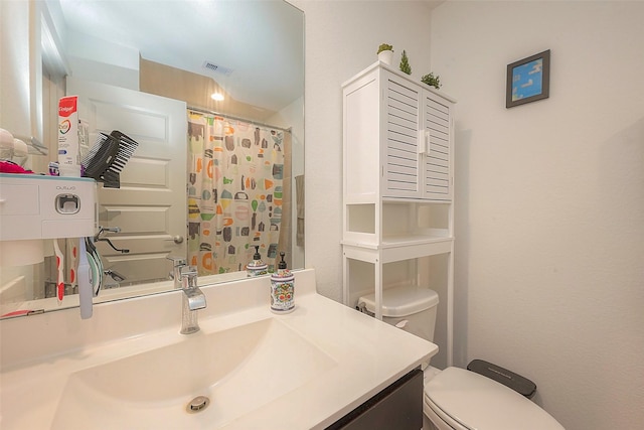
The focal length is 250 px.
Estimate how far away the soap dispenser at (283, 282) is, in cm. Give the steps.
Edge pixels: (282, 252), (282, 312)
Actual size ≈ 19.2 cm
Size in pixels = 312 - 252 = 60 px
Depth = focal length · actual size / size in pixels = 250 · 19.2 / 60 = 80.0 cm
